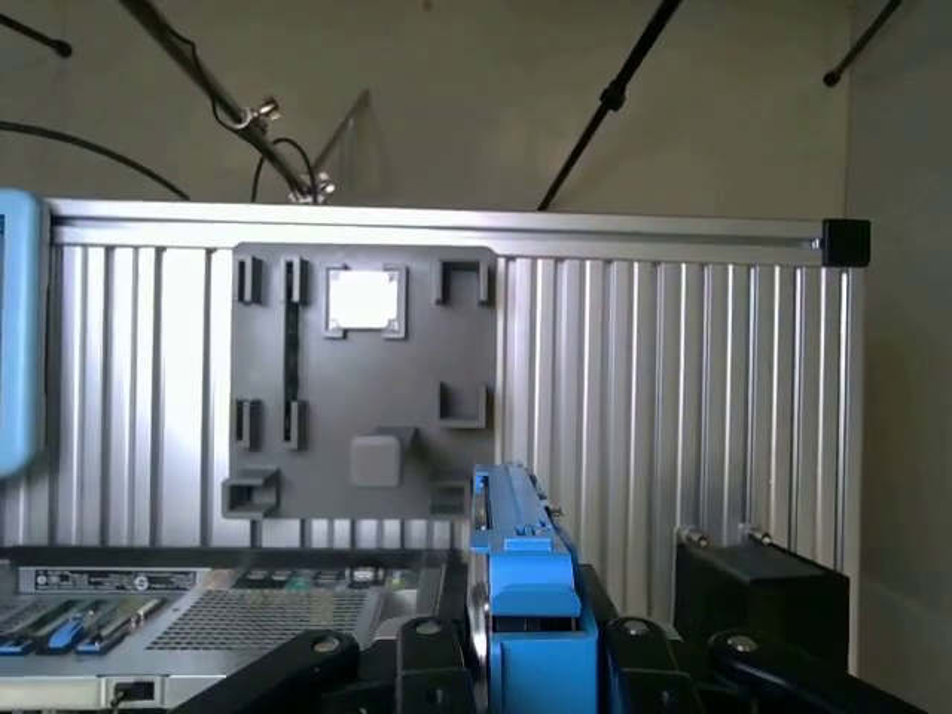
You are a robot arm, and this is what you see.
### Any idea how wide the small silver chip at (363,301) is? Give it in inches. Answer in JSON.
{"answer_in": 2.2}

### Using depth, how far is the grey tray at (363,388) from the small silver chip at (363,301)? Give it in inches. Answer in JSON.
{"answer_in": 2.7}

